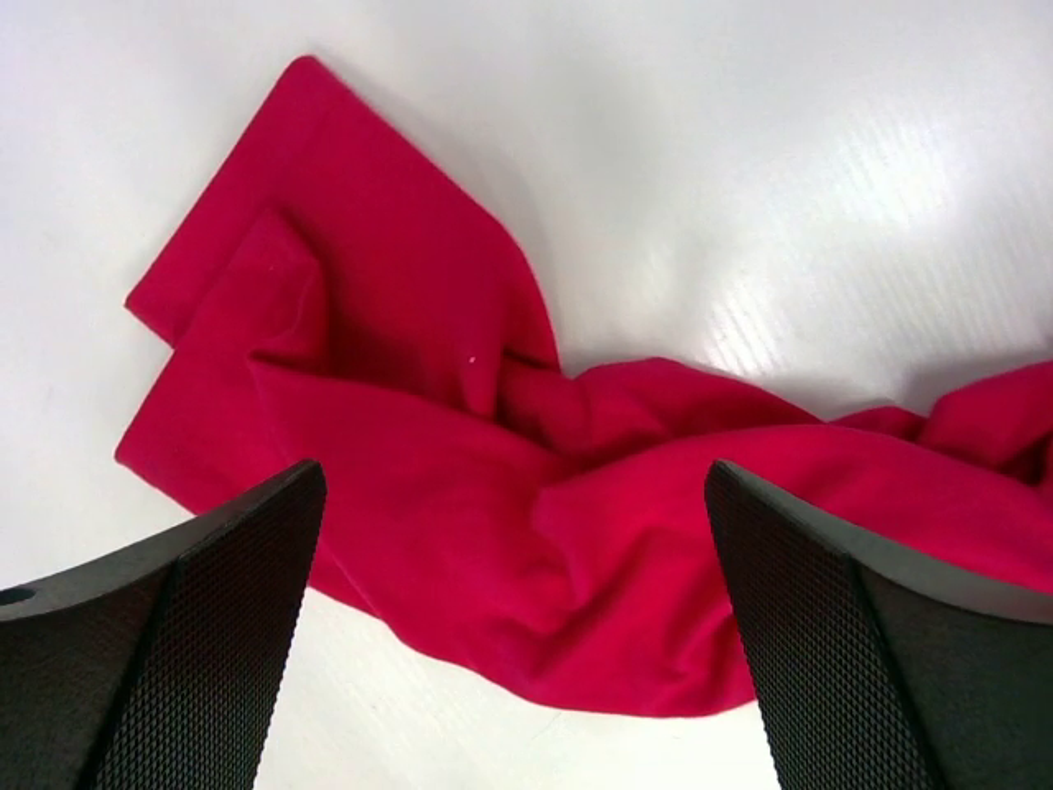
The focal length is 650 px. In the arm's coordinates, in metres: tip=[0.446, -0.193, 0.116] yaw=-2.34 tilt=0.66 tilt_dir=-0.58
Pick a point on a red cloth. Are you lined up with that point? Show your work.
Red cloth: pixel (352, 320)
Spot straight below the gripper: (548, 398)
Gap right in the picture ≈ -0.075 m
Gap up in the picture ≈ 0.025 m
Picture right, in the arm's axes = (cos(yaw), sin(yaw)) = (cos(-2.34), sin(-2.34)) = (-0.696, -0.718)
Picture up, in the arm's axes = (-sin(yaw), cos(yaw)) = (0.718, -0.696)
Move = gap right × picture right + gap up × picture up = -0.075 × (-0.696, -0.718) + 0.025 × (0.718, -0.696) = (0.070, 0.036) m
New position = tip + move = (0.446, -0.193) + (0.070, 0.036) = (0.516, -0.157) m
Length of the move = √(0.070² + 0.036²) = 0.079 m
Lined up (within 0.02 m)? 0.079 ≥ 0.02, so no
